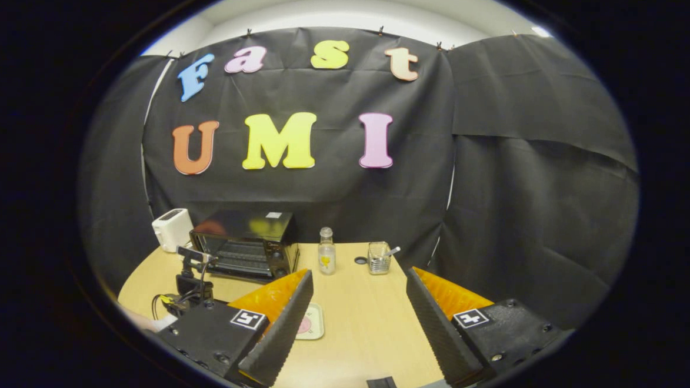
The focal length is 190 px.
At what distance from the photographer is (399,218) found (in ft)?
3.09

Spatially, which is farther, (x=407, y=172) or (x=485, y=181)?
(x=407, y=172)

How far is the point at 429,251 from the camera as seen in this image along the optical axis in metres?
1.00

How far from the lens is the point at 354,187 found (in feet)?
2.93

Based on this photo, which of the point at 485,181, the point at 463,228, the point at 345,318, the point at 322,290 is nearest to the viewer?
the point at 345,318

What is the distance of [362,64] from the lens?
793 mm

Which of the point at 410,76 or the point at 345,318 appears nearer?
the point at 345,318

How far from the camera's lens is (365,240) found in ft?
3.10

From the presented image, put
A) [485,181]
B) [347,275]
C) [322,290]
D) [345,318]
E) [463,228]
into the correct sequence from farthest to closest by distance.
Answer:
[463,228] > [485,181] > [347,275] > [322,290] > [345,318]

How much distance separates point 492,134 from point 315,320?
1.01m

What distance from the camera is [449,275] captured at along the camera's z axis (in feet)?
2.78

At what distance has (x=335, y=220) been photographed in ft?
2.99

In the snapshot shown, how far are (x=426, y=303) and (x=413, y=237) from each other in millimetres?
967

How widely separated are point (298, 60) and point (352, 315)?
126.9cm

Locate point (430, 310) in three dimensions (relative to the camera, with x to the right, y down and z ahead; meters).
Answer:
(0.046, 0.073, 0.078)

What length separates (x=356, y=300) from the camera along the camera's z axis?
1.525 ft

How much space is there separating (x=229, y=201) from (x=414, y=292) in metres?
0.94

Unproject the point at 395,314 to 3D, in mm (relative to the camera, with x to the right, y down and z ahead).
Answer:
(131, 365, 398)

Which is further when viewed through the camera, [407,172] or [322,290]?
[407,172]

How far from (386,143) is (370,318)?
81.2 centimetres

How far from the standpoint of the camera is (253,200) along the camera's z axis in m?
0.84

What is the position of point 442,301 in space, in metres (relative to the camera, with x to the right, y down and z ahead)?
(0.056, 0.071, 0.083)

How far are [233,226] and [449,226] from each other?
3.337ft
